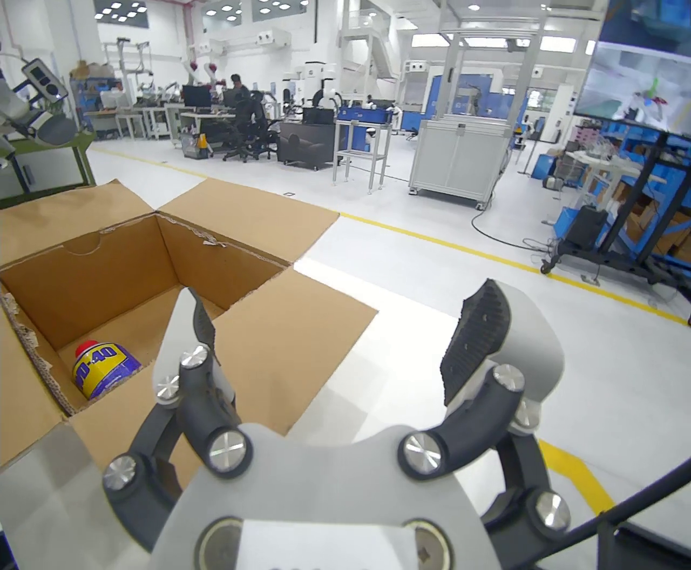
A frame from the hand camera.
1. Between the point at (253, 276) and the point at (322, 46), how far is it (feet)?
About 21.0 feet.
2. Can you tell how far the point at (253, 276) is from the camera (feet)?
About 1.2 feet.
3. what depth is the point at (79, 72) at
Give it in feet.
About 12.5 feet.
4. depth of the point at (322, 46)
Give it in feet.
About 16.0 feet.
5. Camera distance of the point at (339, 336) (feet)?
About 0.8 feet.
6. How far from the point at (594, 411) is the point at (339, 336) (feet)?
About 4.4 feet.
7. Which is at a greater distance from the camera, the point at (366, 212) or the point at (594, 411)?
The point at (366, 212).
8. Depth estimate for the point at (600, 236), please. Give it in feet.
About 6.0 feet.
